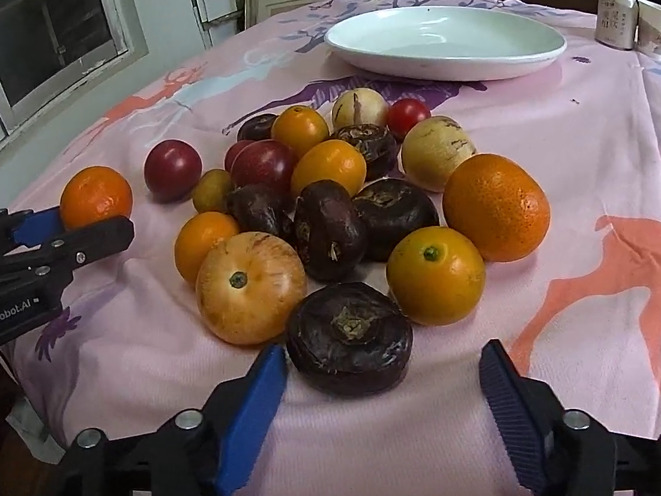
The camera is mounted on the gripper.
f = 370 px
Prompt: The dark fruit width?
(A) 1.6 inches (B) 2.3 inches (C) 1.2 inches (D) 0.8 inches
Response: A

